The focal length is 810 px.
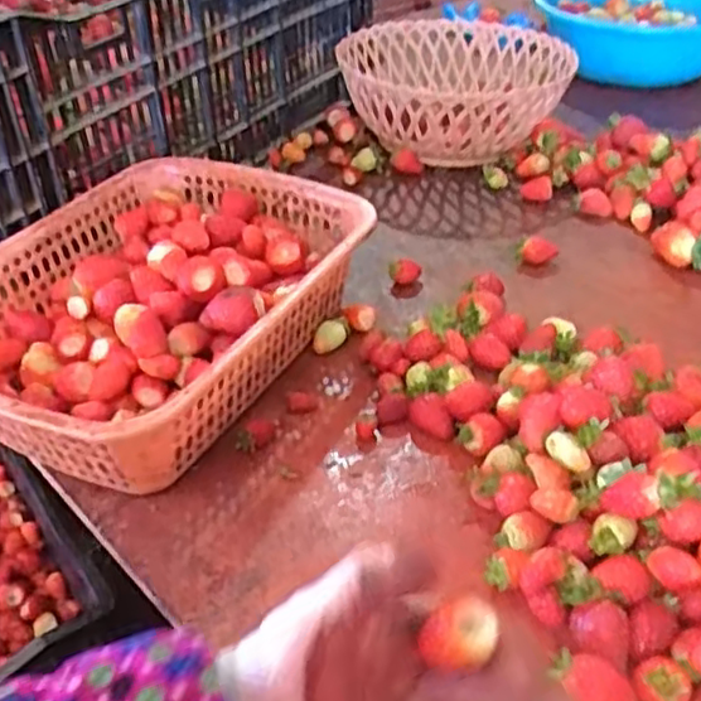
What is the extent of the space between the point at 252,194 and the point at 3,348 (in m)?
0.244

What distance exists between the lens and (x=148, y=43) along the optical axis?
0.720 meters

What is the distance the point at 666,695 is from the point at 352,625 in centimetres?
18.2

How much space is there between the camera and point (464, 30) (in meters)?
1.023

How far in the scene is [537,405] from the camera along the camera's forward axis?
0.527 metres

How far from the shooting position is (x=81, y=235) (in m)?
0.675

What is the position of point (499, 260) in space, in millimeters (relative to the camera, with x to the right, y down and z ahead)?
(138, -83, 751)

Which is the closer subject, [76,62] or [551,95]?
[76,62]

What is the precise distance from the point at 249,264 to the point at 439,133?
30.9 centimetres

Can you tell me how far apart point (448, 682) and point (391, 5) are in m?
1.385

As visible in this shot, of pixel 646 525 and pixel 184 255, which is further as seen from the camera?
pixel 184 255

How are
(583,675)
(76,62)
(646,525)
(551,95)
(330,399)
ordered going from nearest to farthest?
(583,675)
(646,525)
(330,399)
(76,62)
(551,95)

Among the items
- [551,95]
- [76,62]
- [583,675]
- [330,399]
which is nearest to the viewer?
[583,675]

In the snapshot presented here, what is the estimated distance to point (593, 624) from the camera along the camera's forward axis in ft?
1.367

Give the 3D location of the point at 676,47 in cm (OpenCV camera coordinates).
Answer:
(42.3, -39.4, 106.5)

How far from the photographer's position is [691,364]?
1.969 ft

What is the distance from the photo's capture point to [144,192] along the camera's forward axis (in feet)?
2.369

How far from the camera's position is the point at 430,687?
11.69 inches

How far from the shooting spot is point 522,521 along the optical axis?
47.4 cm

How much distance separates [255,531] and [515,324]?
0.860ft

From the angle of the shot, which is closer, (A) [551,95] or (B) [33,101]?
(B) [33,101]

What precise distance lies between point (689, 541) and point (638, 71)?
83.3 centimetres

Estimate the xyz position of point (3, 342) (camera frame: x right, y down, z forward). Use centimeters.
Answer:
(-26.1, -0.6, 60.0)
